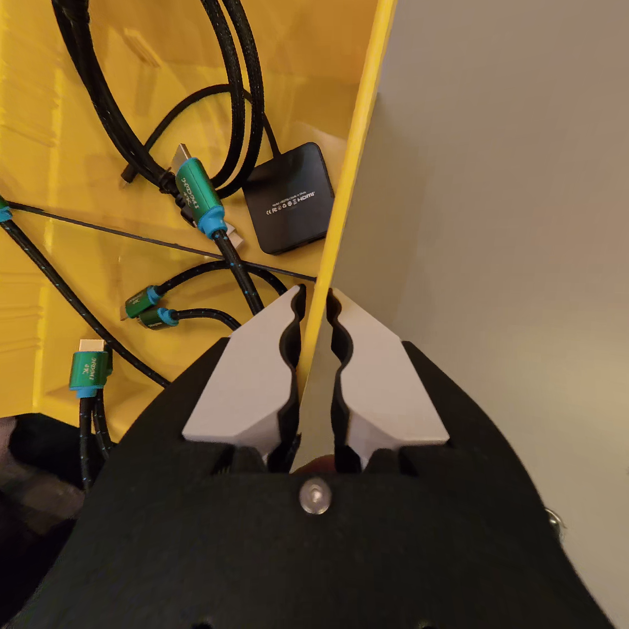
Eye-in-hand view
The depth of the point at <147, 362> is 23cm.
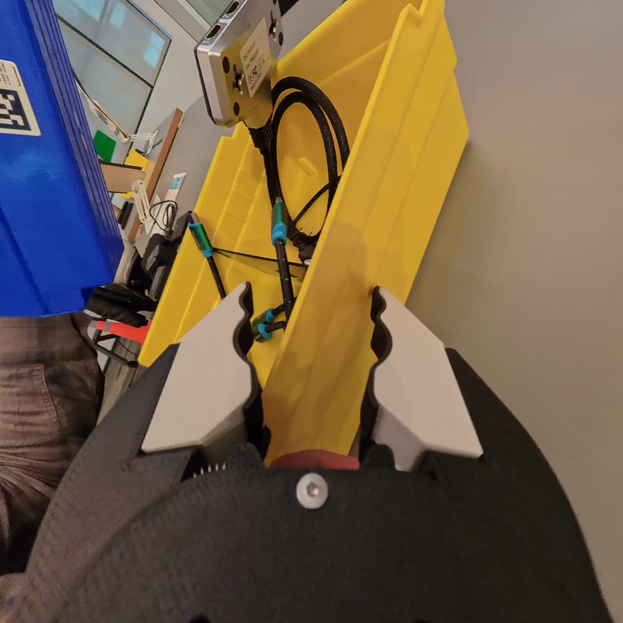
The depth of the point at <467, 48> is 21cm.
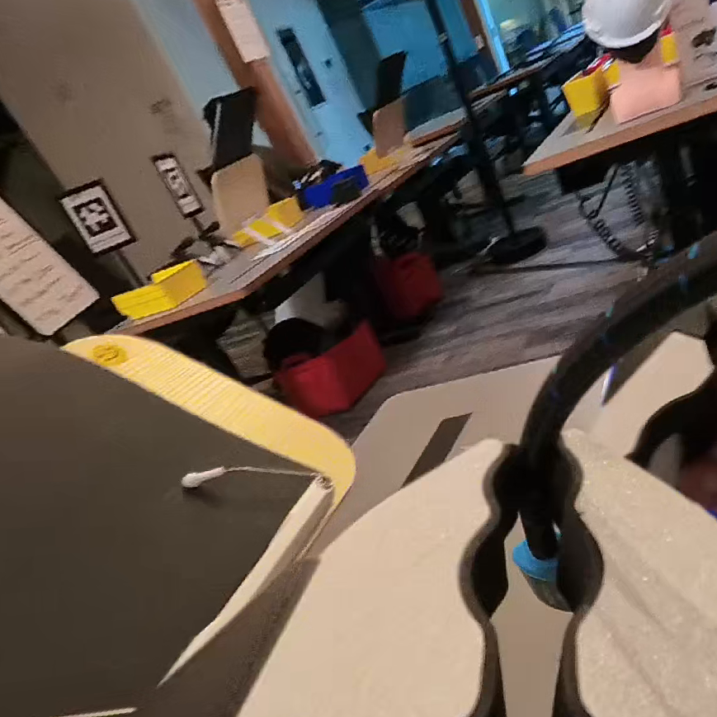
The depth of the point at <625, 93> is 183cm.
